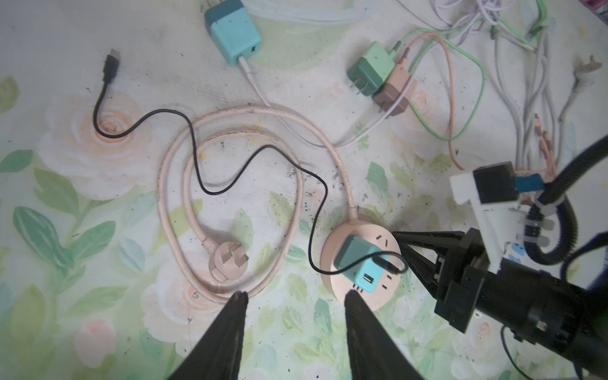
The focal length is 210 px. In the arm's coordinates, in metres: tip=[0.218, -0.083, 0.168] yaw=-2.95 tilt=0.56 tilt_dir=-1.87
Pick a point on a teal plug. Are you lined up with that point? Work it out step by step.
Teal plug: at (229, 22)
Where the gripper would land: (255, 233)
Offset right in the picture ≈ -0.030 m
Offset up in the picture ≈ 0.202 m
Picture right, in the arm's axes = (cos(yaw), sin(yaw)) = (cos(-2.95), sin(-2.95)) = (-0.982, -0.190)
Picture up, in the arm's axes = (-sin(yaw), cos(yaw)) = (0.190, -0.982)
Move = offset right × picture right + offset up × picture up = -0.030 × (-0.982, -0.190) + 0.202 × (0.190, -0.982) = (0.068, -0.193) m
New position = tip + move = (0.218, -0.083) + (0.068, -0.193) = (0.286, -0.276) m
Distance to move = √(0.068² + (-0.193)²) = 0.205 m
Lined up (within 0.02 m)? 0.205 ≥ 0.02, so no
